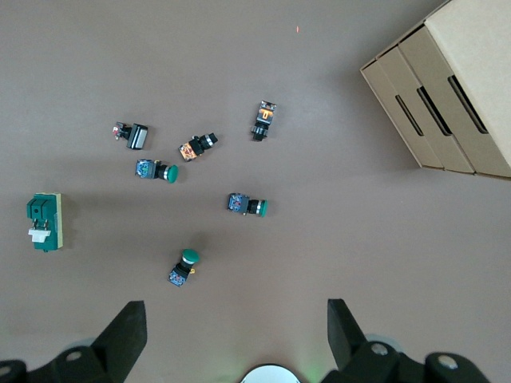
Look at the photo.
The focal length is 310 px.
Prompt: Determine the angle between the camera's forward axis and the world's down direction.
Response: 9°

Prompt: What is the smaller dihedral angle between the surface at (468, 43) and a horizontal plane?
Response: 1°

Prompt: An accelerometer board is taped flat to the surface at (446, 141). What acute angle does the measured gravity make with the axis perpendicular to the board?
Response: 90°

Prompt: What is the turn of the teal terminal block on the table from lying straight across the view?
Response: 87°

